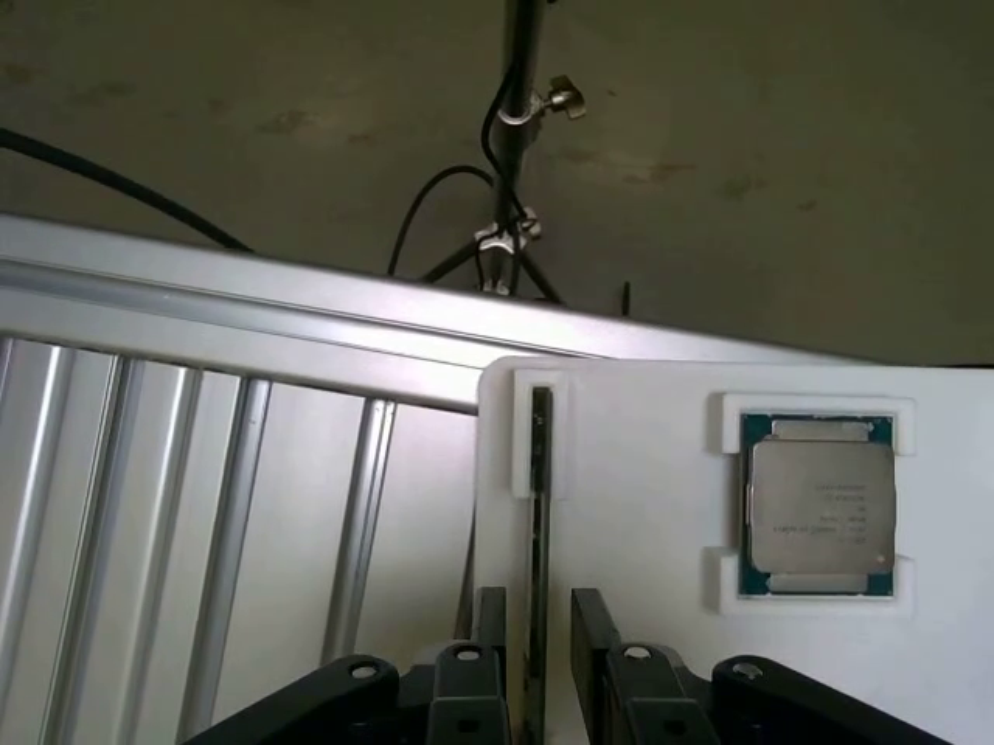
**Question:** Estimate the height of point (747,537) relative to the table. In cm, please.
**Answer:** 1.9 centimetres

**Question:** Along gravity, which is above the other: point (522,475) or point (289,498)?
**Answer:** point (522,475)

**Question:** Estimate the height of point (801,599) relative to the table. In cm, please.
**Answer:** 1.8 centimetres

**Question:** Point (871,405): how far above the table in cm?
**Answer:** 1.8 centimetres

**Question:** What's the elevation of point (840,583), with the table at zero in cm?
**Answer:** 2.1 centimetres

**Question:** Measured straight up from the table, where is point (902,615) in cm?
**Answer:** 1.9 centimetres

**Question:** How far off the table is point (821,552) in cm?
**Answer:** 2.2 centimetres

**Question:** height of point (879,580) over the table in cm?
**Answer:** 2.1 centimetres

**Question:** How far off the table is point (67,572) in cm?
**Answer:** 0.0 centimetres

